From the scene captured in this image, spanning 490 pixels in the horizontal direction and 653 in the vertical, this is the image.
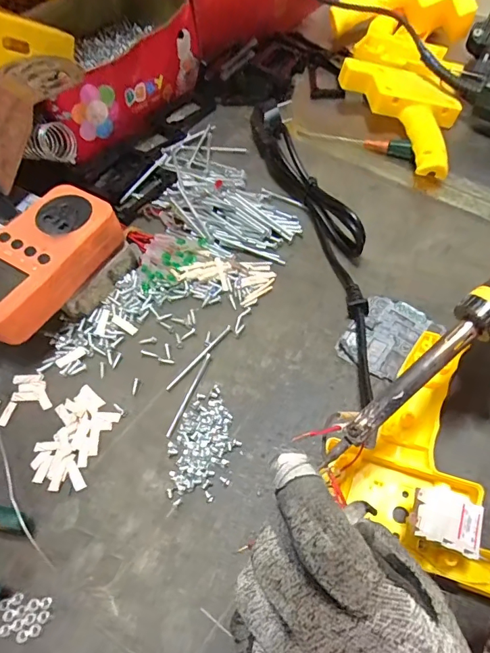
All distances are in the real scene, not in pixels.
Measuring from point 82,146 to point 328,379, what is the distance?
34.1 centimetres

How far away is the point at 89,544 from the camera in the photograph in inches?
10.80

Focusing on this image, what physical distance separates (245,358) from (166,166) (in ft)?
0.80

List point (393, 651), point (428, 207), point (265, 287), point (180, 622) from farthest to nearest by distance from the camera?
point (428, 207) → point (265, 287) → point (180, 622) → point (393, 651)

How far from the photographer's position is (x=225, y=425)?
0.31 m

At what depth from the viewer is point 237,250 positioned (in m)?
0.40

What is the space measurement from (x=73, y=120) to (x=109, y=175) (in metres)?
0.06

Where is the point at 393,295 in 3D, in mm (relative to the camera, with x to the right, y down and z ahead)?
(129, -25, 365)

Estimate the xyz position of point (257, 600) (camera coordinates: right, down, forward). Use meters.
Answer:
(0.005, 0.102, 0.151)

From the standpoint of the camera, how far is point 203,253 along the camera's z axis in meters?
0.39

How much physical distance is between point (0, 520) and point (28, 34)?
1.407ft

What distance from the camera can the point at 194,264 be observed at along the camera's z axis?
0.39 meters

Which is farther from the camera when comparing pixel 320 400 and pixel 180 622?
pixel 320 400

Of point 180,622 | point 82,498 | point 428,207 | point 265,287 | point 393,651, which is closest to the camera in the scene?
point 393,651

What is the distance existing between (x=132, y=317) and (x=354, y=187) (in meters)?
0.26

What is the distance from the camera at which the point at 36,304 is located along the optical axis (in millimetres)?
317

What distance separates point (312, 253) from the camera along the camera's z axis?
0.40 metres

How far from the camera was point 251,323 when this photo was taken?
1.182 ft

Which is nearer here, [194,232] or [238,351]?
[238,351]

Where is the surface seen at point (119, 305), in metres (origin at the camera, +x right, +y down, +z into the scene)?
(-0.104, -0.015, 0.375)

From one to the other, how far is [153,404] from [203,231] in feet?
0.56

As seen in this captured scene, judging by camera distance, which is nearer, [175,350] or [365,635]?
[365,635]

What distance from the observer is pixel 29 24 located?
0.45 m
